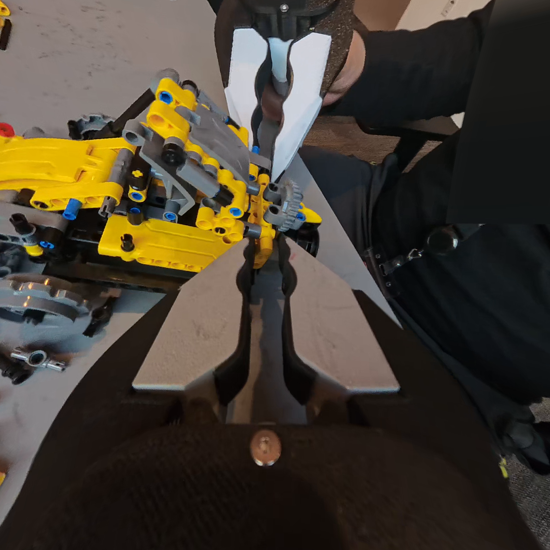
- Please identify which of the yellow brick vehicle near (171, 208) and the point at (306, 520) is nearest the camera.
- the point at (306, 520)
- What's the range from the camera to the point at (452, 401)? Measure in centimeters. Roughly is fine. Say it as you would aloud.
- six centimetres
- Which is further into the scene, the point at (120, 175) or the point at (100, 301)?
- the point at (100, 301)
